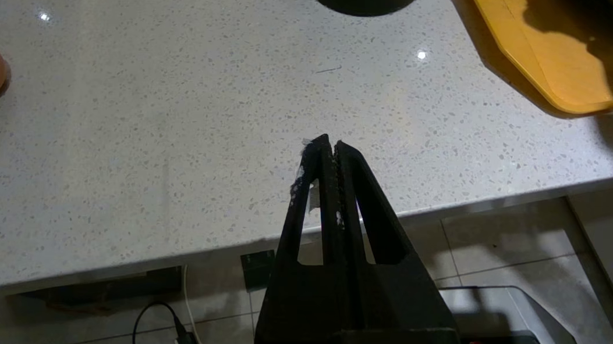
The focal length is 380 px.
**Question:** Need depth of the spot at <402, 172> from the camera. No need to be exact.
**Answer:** 0.33 meters

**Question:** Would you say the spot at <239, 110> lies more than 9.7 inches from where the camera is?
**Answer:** yes

